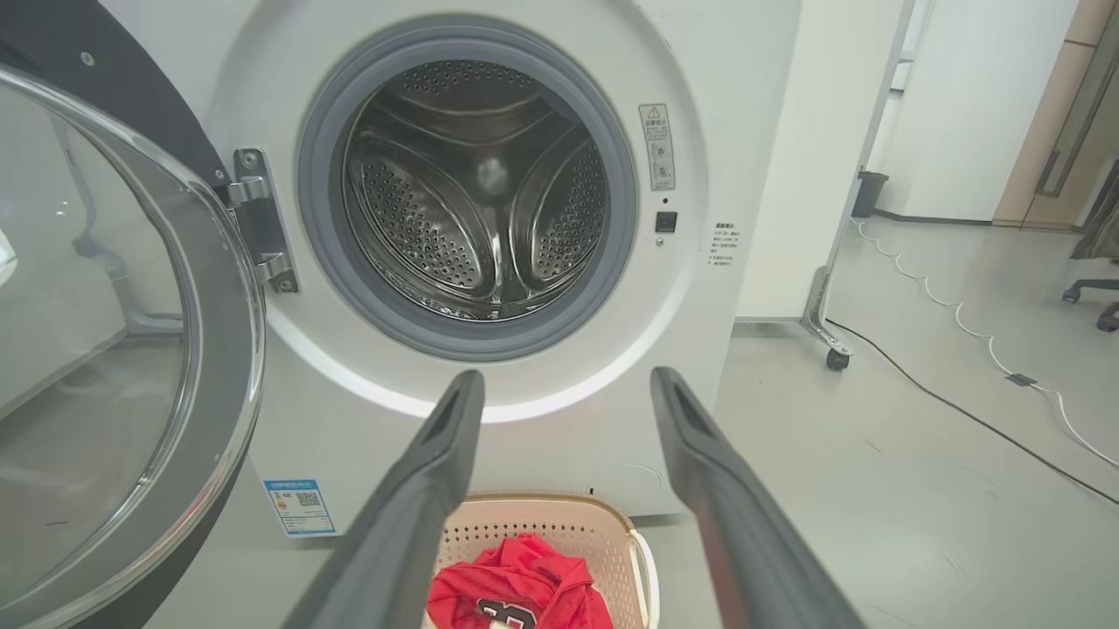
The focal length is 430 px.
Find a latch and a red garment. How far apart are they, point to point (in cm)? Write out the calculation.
Latch: at (254, 210), depth ≈ 38.3 cm
Red garment: at (522, 586), depth ≈ 45.0 cm
Offset in the image plane ≈ 45.1 cm
Depth offset = 45.0 - 38.3 = 6.7 cm
Total distance = sqrt(offset in the image plane^2 + depth offset^2) = sqrt(45.1^2 + 6.7^2) = 45.6 cm
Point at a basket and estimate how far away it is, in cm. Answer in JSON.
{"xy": [577, 522], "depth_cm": 50.9}
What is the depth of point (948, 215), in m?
2.699
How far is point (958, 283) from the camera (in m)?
1.694
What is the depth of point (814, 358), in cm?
116.6
